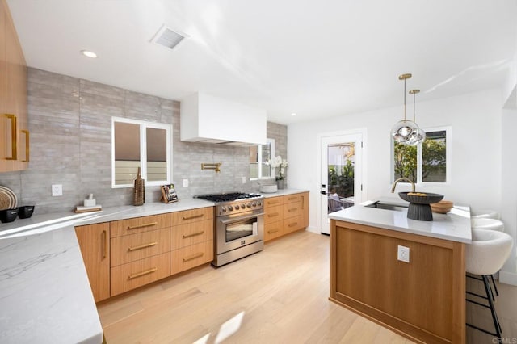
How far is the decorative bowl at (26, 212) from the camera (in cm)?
202.1
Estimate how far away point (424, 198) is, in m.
1.939
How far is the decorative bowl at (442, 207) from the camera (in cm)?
229.1
